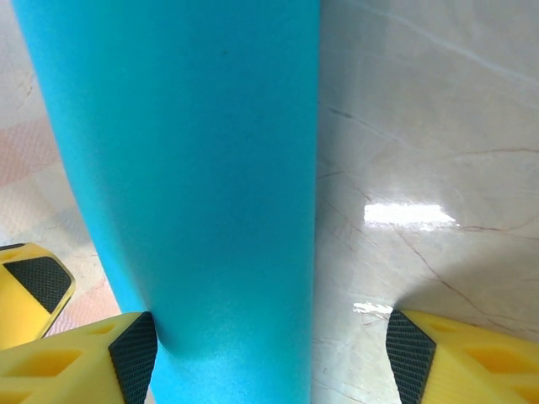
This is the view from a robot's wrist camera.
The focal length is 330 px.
I can touch the doubled teal sheet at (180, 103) with my fingertips by moving 0.7 inches left, 2.4 inches up and 0.1 inches back.
